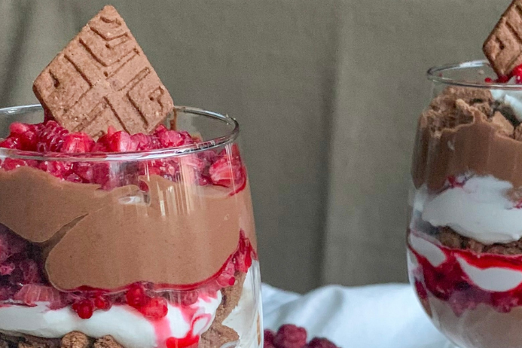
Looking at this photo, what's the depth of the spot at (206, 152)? 29.4 centimetres
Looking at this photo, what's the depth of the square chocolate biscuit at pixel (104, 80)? 32.6 centimetres
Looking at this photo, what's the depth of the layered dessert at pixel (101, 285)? 28.3 centimetres
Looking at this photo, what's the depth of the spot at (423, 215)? 39.0 centimetres
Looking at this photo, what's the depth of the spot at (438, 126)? 38.5 centimetres
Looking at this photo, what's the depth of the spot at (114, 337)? 28.4 centimetres
